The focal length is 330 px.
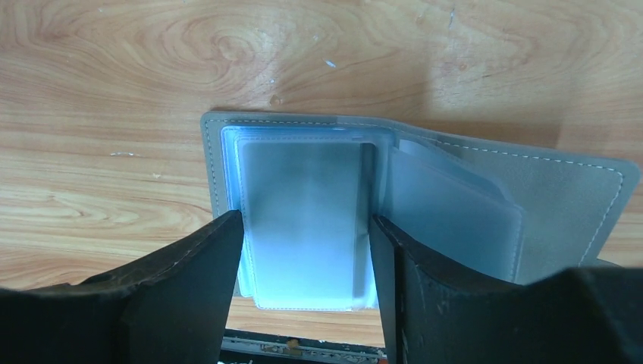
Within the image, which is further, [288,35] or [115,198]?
[115,198]

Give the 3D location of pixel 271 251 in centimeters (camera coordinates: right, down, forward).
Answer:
(-2.2, 3.3, 15.2)

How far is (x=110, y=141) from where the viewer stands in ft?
0.516

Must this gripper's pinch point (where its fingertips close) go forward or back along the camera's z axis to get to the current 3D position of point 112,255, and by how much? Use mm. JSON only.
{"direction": "forward", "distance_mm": 43}

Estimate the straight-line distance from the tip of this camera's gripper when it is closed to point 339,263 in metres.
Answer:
0.027

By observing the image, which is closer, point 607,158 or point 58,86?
point 607,158

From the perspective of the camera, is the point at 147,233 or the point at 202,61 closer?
the point at 202,61

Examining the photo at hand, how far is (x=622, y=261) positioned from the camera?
14.6cm

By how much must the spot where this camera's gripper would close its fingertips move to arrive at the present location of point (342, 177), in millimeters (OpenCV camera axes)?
(16, -19, -15)

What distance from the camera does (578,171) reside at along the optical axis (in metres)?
0.125

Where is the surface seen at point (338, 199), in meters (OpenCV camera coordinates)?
(0.009, 0.008, 0.138)

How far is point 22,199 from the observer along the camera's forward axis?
0.599 feet

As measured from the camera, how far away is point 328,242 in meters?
0.148

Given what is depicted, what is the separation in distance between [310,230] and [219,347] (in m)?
0.058

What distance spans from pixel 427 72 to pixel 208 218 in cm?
12.5

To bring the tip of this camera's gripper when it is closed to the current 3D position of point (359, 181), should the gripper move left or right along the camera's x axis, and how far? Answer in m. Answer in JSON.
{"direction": "right", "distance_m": 0.023}

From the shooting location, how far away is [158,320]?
0.237 feet

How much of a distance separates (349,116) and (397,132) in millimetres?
21

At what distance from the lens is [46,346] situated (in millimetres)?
47

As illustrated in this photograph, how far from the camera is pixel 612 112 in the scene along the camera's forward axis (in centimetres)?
12.0

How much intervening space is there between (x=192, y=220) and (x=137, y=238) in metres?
0.039

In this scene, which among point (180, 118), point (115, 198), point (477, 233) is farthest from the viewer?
point (115, 198)

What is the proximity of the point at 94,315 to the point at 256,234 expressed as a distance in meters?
0.096

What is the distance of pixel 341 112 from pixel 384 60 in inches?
1.03

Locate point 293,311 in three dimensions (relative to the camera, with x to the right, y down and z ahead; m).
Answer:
(-0.015, 0.077, 0.190)

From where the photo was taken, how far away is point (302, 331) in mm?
197

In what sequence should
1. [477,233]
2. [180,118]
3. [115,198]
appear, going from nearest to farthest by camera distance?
[477,233] < [180,118] < [115,198]
